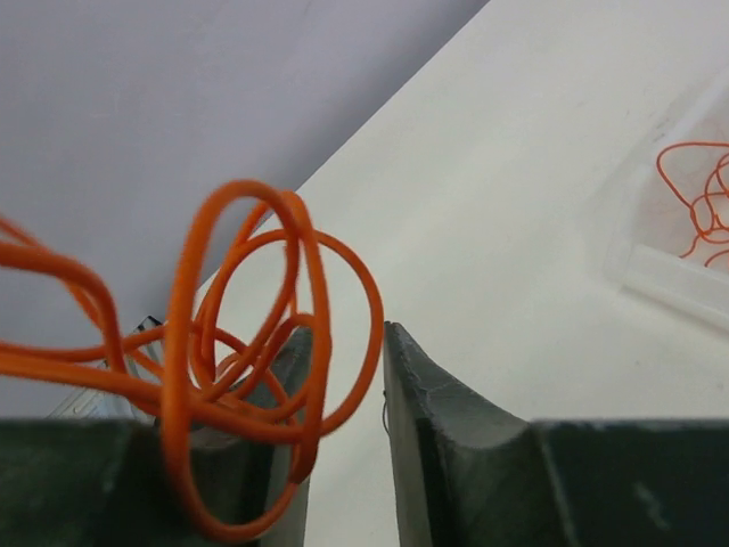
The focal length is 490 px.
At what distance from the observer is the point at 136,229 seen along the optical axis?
578 mm

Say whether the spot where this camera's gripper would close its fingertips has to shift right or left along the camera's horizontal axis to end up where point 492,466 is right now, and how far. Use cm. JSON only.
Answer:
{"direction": "right", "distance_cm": 1.6}

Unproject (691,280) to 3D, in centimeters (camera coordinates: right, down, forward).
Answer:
(19.1, 0.4, 29.0)

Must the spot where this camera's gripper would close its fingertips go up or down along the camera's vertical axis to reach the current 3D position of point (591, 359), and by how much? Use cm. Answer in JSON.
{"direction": "down", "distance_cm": 4.0}

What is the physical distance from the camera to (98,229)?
0.55 m

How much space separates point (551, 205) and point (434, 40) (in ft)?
1.28

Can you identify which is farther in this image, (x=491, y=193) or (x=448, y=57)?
(x=448, y=57)

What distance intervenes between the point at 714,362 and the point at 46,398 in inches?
27.12

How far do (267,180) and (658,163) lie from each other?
463 mm

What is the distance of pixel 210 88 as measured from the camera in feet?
1.83

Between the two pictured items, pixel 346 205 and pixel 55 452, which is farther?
pixel 346 205

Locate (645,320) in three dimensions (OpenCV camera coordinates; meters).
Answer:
(0.186, 0.031, 0.328)

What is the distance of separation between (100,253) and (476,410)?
58.7 centimetres

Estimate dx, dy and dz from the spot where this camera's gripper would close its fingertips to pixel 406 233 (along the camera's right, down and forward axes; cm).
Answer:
(4.6, -5.7, 33.8)

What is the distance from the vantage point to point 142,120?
53.2 centimetres

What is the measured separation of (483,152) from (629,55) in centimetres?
16.4

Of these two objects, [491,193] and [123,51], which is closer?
[491,193]

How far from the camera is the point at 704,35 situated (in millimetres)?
447

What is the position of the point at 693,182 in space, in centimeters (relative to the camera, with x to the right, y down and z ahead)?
(22.3, -6.1, 33.7)

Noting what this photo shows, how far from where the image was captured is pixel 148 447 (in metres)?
0.04

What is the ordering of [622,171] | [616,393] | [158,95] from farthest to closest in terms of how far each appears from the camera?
[158,95]
[622,171]
[616,393]

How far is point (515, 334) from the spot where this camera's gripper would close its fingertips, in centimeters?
25.0

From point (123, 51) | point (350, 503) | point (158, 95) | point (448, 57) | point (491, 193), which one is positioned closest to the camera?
point (350, 503)

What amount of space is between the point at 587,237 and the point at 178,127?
0.44m

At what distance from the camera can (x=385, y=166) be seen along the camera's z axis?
56.4cm

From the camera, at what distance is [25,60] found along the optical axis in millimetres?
453

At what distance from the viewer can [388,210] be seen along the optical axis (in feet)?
1.70
